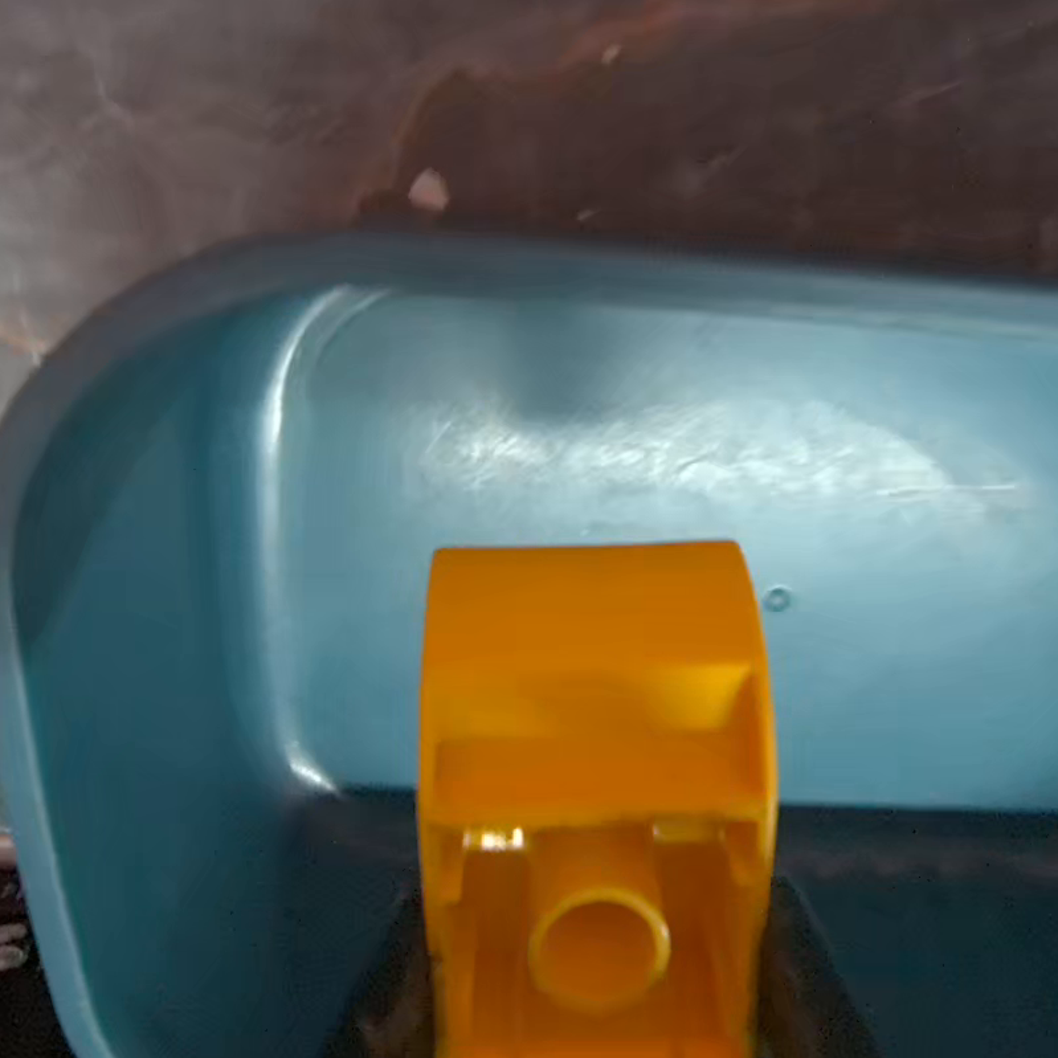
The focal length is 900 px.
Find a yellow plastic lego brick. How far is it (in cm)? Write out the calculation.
Position in the image: (589, 724)
Edges: (420, 854), (775, 844)
Size in pixels = √((775 − 420)² + (854 − 844)²) = 355 px
Real size ≈ 3.2 cm
Distance from the camera = focal length × real size / size in pixels = 900 × 3.2 / 355 = 8.1 cm
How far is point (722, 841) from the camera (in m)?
0.083
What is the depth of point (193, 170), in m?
0.152
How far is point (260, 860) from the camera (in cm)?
19.2
